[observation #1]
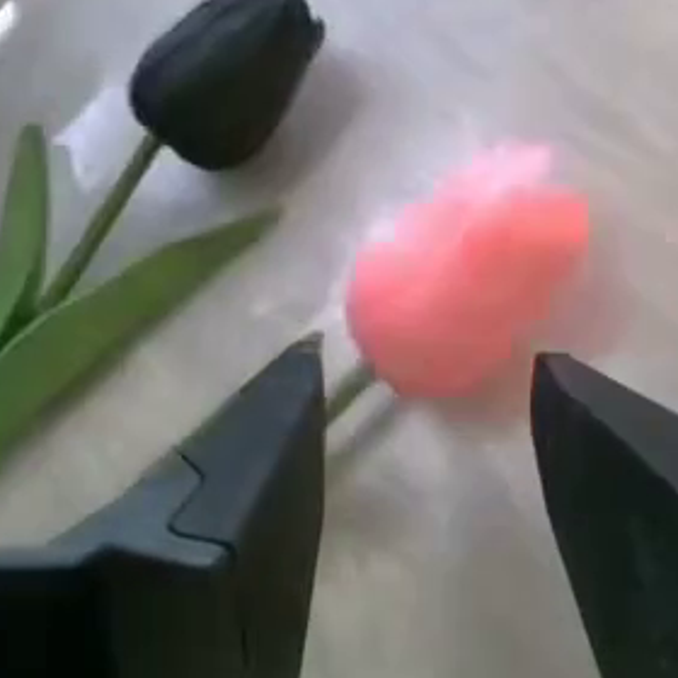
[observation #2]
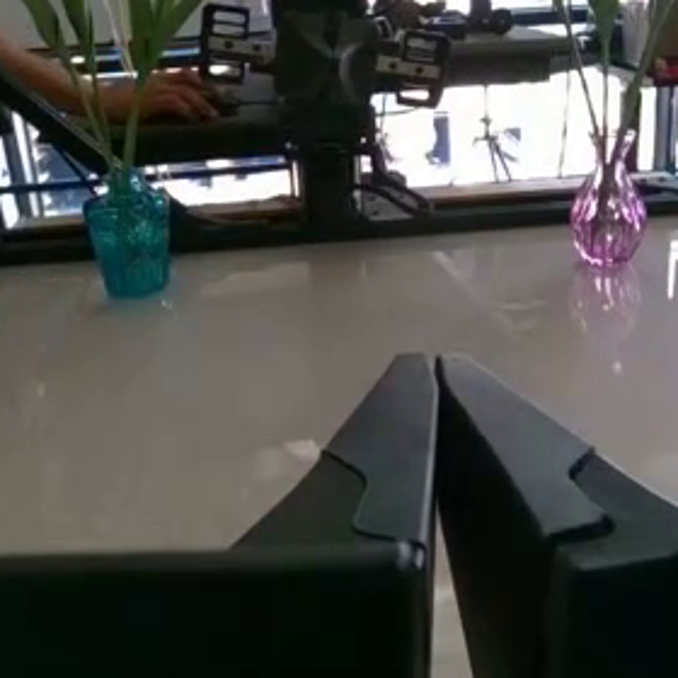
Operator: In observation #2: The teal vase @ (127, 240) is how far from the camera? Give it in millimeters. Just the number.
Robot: 642
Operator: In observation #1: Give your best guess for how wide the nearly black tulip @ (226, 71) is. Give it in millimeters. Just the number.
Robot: 29
